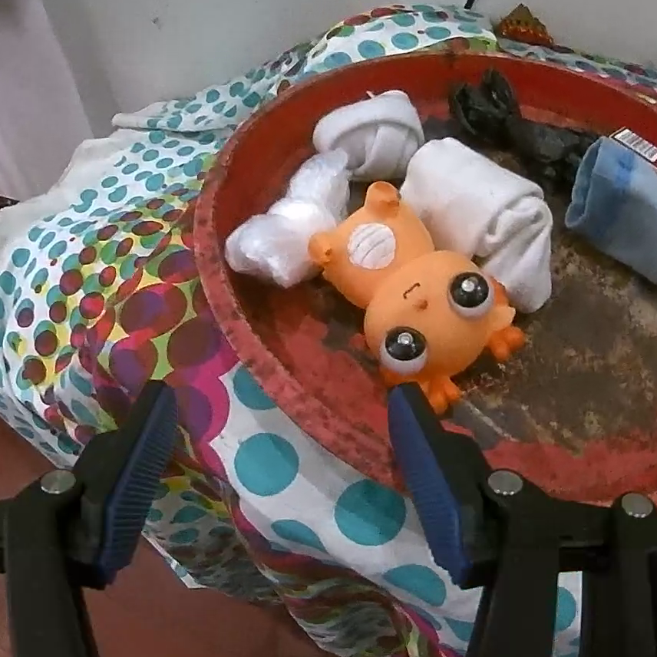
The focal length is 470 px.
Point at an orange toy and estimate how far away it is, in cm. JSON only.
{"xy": [431, 316], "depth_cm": 15.3}
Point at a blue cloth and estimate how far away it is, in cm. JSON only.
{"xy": [623, 206], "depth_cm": 17.9}
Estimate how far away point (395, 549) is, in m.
0.135
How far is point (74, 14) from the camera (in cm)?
68.2
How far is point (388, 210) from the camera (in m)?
0.176
